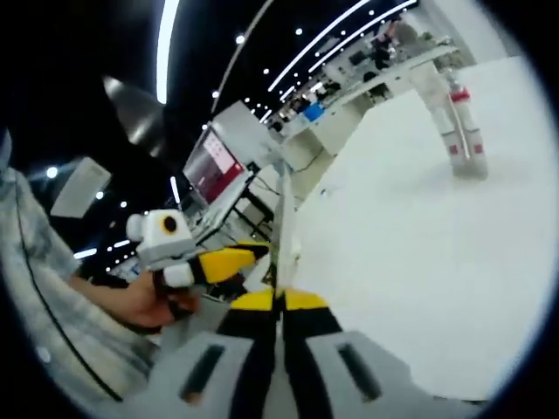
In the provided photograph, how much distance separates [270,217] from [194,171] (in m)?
0.41

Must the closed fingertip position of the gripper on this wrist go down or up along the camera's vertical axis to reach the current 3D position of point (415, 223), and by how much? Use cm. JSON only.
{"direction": "up", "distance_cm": 3.1}

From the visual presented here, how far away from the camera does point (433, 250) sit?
0.561 ft

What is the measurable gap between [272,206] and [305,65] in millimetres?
5376

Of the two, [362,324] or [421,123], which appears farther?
[421,123]

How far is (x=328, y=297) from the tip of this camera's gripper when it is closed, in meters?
0.16

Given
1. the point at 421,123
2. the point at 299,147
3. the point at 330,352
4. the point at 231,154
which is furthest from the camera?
the point at 299,147

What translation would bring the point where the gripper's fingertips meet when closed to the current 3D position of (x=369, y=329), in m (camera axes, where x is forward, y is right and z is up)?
(0.038, 0.096, -0.091)

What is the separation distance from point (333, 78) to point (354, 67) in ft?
2.50

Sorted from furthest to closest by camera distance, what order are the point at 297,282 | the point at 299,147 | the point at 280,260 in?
the point at 299,147, the point at 297,282, the point at 280,260

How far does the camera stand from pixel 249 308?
0.08 meters

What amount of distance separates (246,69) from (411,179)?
4.67m

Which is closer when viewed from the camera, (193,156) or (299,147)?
(193,156)

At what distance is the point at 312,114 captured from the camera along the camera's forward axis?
9.275ft

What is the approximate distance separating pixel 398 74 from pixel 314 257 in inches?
92.67

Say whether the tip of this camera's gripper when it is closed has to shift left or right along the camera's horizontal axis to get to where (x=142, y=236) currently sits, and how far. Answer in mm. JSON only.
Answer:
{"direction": "left", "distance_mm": 183}

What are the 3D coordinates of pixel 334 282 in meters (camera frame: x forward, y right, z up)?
(0.271, 0.087, -0.120)

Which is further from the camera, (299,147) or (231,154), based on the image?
(299,147)

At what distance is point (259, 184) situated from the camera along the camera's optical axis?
2.09m

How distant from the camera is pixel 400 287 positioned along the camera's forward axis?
17.7cm

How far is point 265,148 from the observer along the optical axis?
4.50 meters

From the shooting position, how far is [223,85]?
323.4 cm

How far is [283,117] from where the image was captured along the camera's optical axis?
16.430 feet

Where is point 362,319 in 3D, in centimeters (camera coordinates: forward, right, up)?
(18.4, 10.4, -14.2)

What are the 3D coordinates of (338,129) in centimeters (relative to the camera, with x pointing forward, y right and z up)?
(258.7, 91.6, 123.9)

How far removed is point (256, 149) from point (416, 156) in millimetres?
4586

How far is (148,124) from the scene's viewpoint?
19.60 inches
